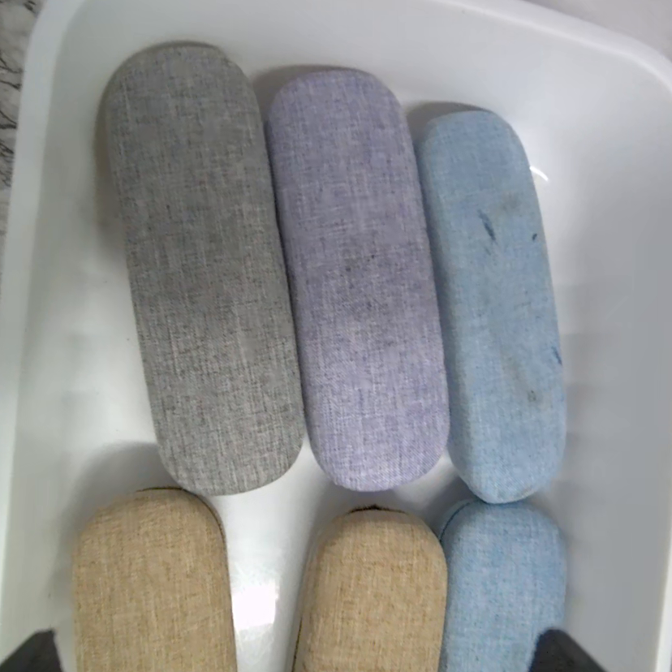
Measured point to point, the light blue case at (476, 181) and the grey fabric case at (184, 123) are 0.117 meters apart.
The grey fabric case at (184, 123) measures 0.056 meters across.
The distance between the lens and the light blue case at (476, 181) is 0.221 meters.
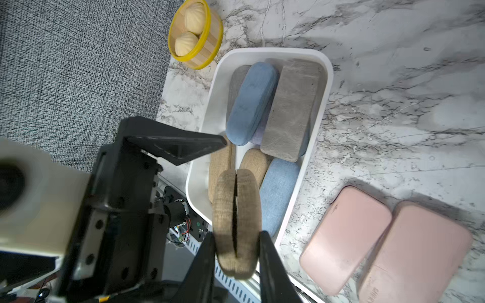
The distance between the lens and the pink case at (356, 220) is 0.268 meters.
